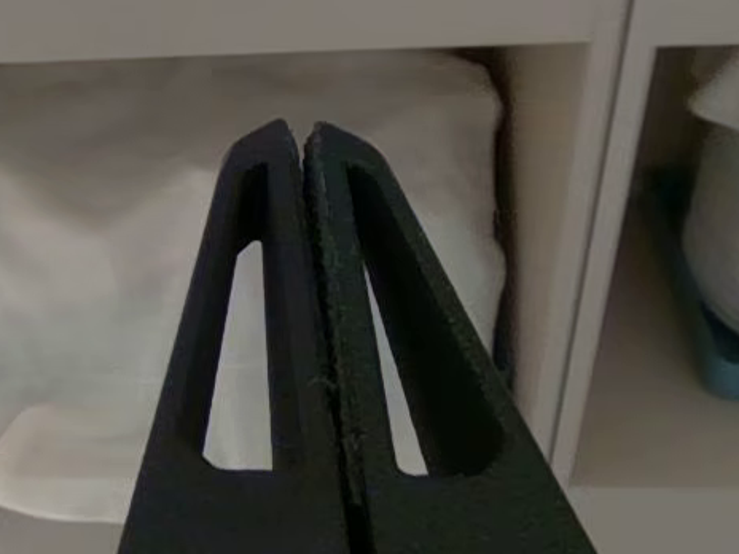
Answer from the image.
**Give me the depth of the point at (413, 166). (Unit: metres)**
It's about 0.791 meters away.

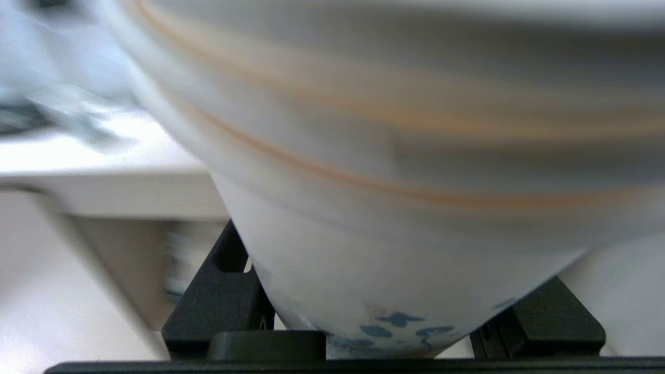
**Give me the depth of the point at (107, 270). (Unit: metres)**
It's about 0.747 meters away.

